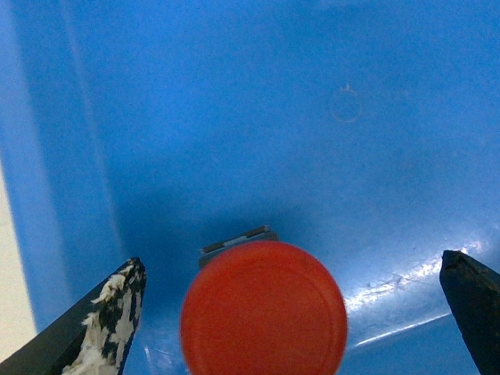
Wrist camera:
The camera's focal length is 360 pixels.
Prompt: From fingertips to the red button near x=264, y=317, what's the distance? Use a full sentence.
Response: The red button near x=264, y=317 lies roughly 2.5 centimeters from the fingertips.

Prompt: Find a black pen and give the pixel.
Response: This photo doesn't show any black pen.

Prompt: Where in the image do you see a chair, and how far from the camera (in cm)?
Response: I don't see any chair in this image.

